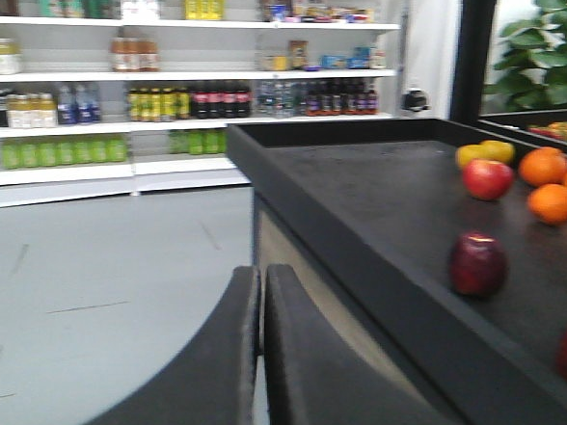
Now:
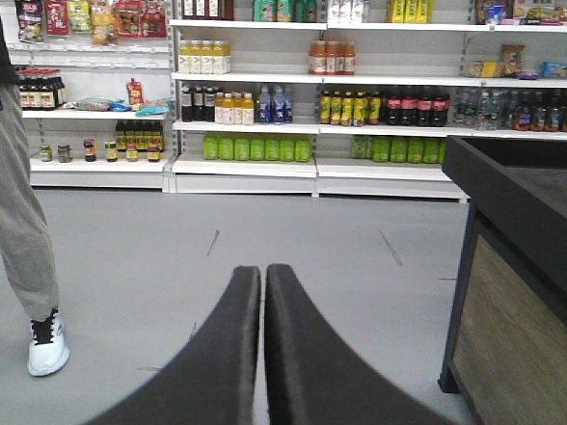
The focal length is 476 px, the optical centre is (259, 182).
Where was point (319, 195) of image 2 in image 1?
[139, 193]
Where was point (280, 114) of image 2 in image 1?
[86, 114]
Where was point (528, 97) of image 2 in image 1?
[315, 87]
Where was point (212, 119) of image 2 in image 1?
[7, 125]
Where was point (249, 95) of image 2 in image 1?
[47, 96]
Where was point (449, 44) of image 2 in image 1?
[244, 41]
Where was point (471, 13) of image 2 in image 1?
[259, 12]
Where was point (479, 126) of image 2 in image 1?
[278, 115]
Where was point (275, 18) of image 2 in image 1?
[65, 14]
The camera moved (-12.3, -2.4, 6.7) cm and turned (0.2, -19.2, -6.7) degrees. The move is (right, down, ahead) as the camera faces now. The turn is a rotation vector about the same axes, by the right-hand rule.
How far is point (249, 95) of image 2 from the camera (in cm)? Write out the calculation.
Match in image 1: (47, 96)
Lens distortion: small
Corrected for the turn = (47, 96) rotated by (-0.2, 19.2, 6.7) degrees = (229, 91)
Parallax in x = 229 - 249 = -20 px
Pixels from centre = 229 - 259 = -30 px
Depth = (focal length * move right - pixels from centre * move ahead) / parallax = (476 * (-12.3) - (-30) * 6.7) / (-20) = (-5854.8 - (-201)) / (-20) = -5653.8 / (-20) = 282.7 cm
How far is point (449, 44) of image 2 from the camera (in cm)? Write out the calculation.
Match in image 1: (244, 41)
Lens distortion: small
Corrected for the turn = (244, 41) rotated by (-0.2, 19.2, 6.7) degrees = (426, 44)
Parallax in x = 426 - 449 = -23 px
Pixels from centre = 426 - 259 = 167 px
Depth = (focal length * move right - pixels from centre * move ahead) / parallax = (476 * (-12.3) - 167 * 6.7) / (-23) = (-5854.8 - 1118.9) / (-23) = -6973.7 / (-23) = 303.2 cm
